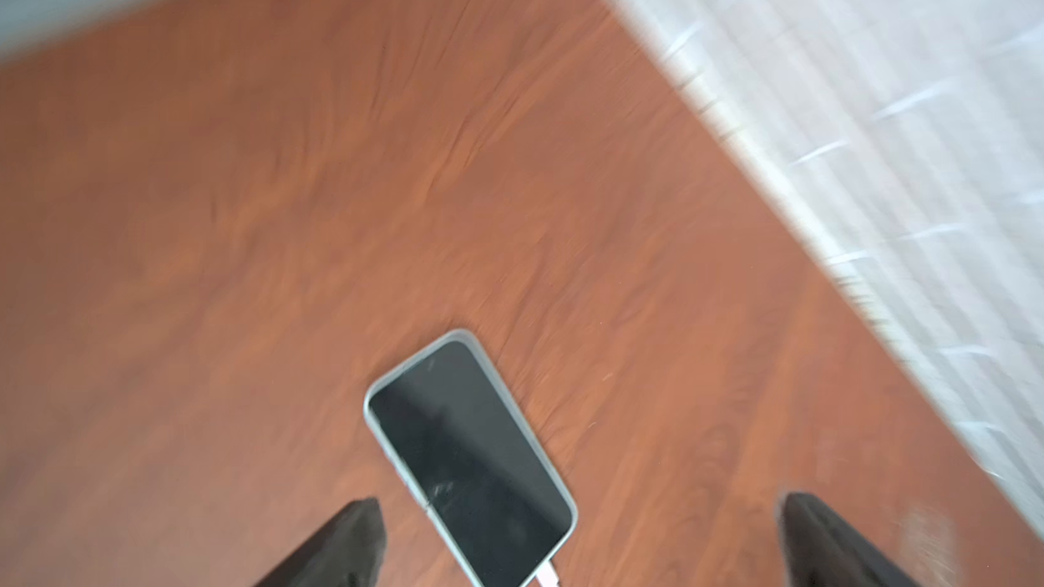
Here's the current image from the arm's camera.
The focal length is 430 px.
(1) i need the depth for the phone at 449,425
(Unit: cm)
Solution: Depth: 26.9 cm.
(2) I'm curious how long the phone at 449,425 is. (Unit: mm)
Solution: It's about 152 mm long.
